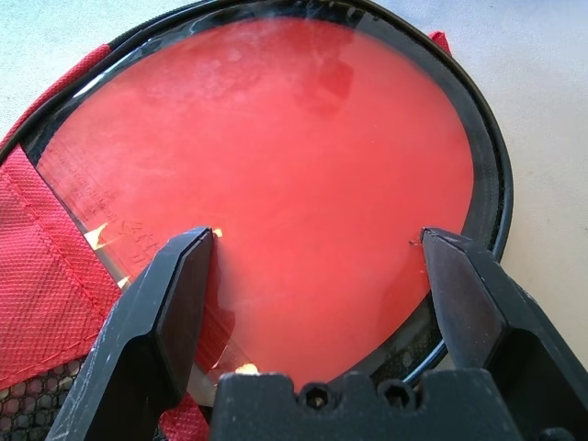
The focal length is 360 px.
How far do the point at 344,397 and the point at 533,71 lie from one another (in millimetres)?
172

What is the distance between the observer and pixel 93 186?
0.13 metres

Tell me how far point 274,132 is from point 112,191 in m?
0.07

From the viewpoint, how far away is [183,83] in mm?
155

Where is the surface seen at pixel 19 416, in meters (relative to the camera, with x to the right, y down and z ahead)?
(-0.074, 0.054, 0.100)

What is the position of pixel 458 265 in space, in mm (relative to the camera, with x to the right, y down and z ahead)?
(45, 12, 96)

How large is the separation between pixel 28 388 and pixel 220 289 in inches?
2.38

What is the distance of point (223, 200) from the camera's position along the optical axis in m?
0.13

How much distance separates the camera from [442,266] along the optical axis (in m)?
0.11

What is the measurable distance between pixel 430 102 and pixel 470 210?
0.05 m

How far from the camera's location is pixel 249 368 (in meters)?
0.11

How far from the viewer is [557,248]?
0.13m

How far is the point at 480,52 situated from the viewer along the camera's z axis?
0.17 metres

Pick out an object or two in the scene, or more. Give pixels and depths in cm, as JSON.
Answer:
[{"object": "paddle", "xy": [294, 156], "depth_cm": 14.0}]

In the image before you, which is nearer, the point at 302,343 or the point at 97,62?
the point at 302,343

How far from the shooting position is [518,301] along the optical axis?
7.8 centimetres
